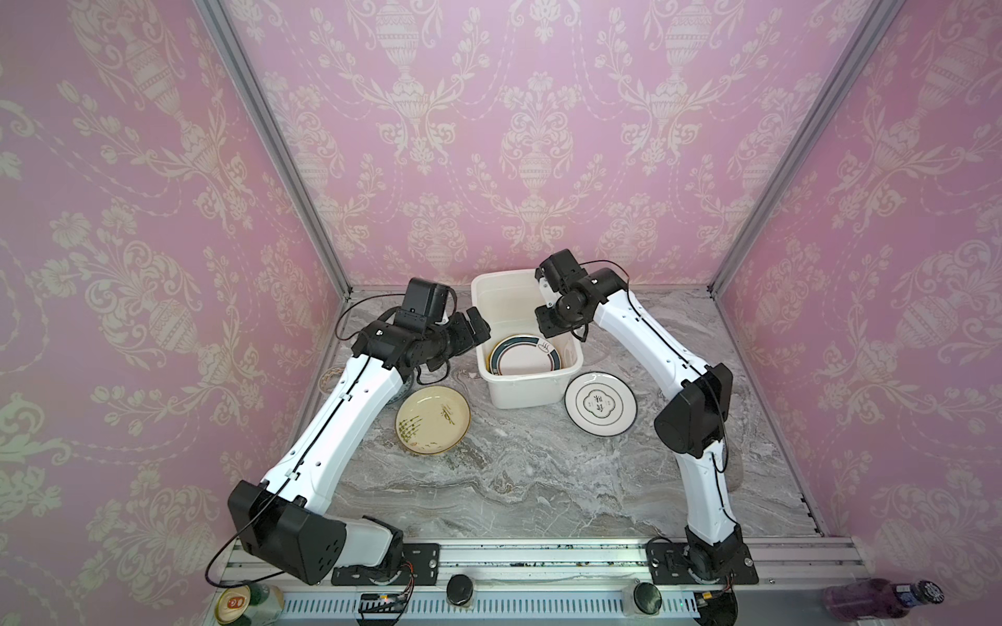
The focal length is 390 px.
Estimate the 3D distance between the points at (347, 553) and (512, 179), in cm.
85.0
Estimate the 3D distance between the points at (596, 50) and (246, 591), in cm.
116.2
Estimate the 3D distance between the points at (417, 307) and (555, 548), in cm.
57.7
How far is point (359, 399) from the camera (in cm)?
46.3
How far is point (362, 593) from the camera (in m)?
0.731
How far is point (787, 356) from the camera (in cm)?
97.0
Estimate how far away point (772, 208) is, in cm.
100.7
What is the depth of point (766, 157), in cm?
93.3
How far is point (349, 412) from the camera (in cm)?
45.3
